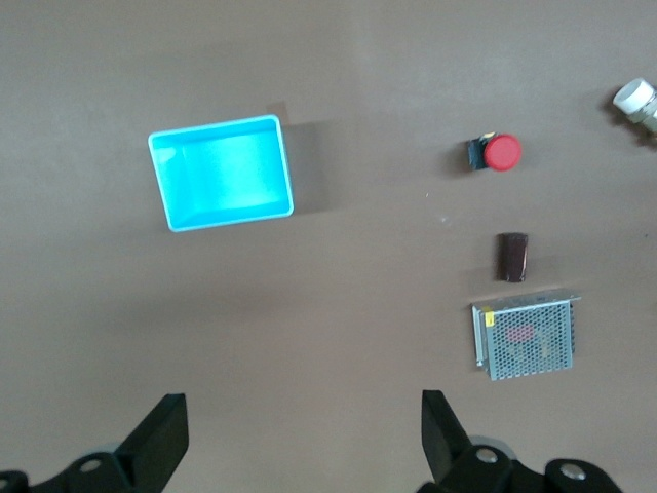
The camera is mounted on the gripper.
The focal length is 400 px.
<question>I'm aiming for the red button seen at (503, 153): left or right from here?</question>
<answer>From what I can see, right.</answer>
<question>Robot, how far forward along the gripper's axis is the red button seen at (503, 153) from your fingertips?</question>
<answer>About 0.272 m, forward only.</answer>
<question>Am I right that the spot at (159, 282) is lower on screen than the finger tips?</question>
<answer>No.</answer>
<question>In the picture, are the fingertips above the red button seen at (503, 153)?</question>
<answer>No.</answer>
